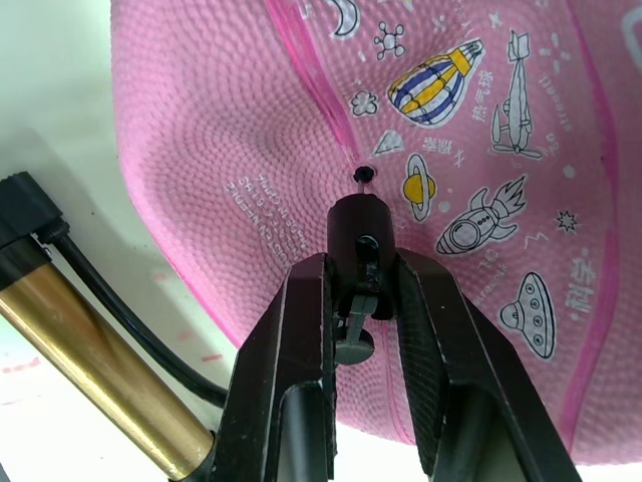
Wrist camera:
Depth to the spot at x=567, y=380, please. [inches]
3.3 in from the camera.
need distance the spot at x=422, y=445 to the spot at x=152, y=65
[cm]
Somewhere around 9.8 cm.
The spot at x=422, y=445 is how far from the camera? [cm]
It's 7.2 cm away.
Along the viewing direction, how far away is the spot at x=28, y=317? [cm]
That's 17.3 cm.
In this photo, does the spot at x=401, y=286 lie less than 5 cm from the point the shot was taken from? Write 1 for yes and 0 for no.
0
